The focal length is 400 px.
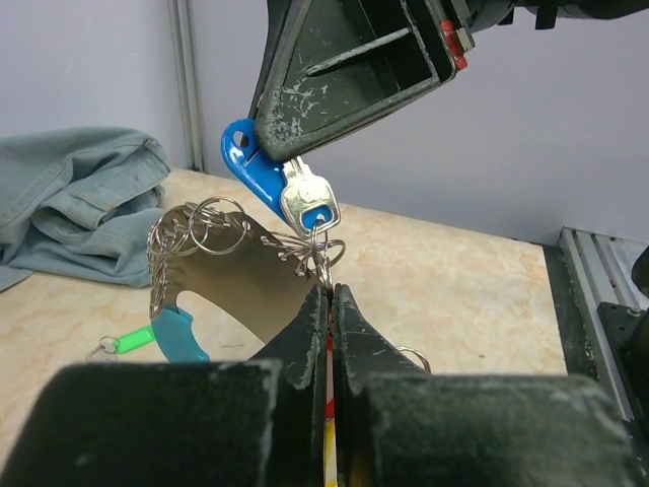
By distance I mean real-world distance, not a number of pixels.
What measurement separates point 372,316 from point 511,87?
418mm

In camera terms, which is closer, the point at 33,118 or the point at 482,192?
the point at 33,118

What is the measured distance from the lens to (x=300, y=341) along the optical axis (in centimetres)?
9.2

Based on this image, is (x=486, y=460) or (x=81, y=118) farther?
(x=81, y=118)

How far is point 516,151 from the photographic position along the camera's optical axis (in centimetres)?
64.0

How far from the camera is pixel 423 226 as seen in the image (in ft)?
2.150

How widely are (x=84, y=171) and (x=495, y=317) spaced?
566 mm

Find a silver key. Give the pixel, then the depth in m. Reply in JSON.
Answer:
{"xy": [307, 201], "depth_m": 0.138}

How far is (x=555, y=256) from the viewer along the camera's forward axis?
632 mm

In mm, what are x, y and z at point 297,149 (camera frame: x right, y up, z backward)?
(-11, 32, -134)

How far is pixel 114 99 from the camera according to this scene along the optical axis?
2.104ft

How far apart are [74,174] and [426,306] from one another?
49.2 centimetres

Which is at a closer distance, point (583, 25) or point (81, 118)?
point (583, 25)

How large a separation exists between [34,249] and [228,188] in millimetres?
323

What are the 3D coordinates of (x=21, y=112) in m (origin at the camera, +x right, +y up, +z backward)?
(-0.399, 0.171, -0.507)

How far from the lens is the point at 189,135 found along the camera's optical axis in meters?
0.824

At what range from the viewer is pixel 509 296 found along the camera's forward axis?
50.8 cm

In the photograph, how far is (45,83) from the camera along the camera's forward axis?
0.528m
